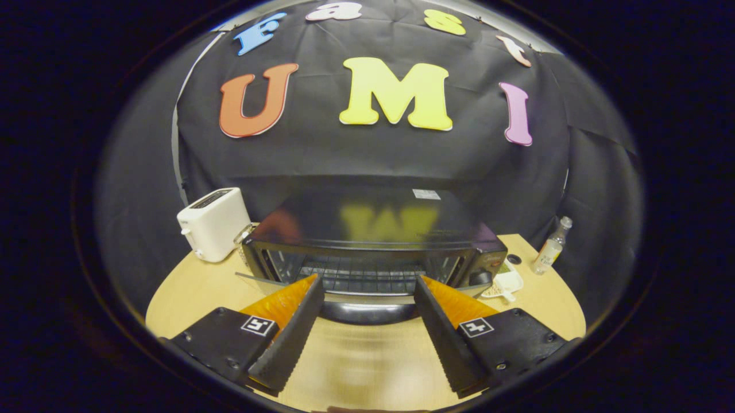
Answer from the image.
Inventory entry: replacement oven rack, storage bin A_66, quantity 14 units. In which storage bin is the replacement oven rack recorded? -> The replacement oven rack is recorded in storage bin A_66.
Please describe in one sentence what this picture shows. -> A fisheye view shows two gripper fingers in front of a dark oven on a light wooden table, with a white toaster on the left, a clear bottle on the right, and colourful letters on a black backdrop behind.
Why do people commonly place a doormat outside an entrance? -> People commonly do so in order that visitors may wipe dirt from their shoes before entering.
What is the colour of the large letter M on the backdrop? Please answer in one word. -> Yellow
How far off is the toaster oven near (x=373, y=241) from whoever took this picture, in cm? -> Looks like 19.9cm.
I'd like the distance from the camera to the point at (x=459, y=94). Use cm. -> Approximately 44.9cm.
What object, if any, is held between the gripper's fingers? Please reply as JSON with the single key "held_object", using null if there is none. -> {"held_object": null}
